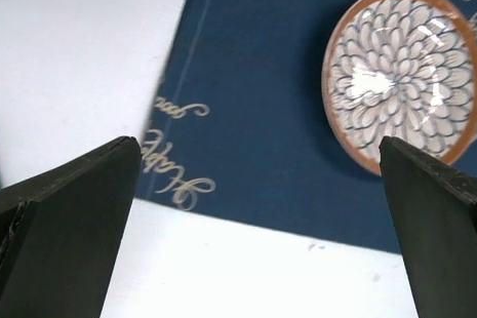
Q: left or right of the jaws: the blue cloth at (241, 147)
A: Left
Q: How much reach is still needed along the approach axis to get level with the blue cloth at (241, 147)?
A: 13.0 cm
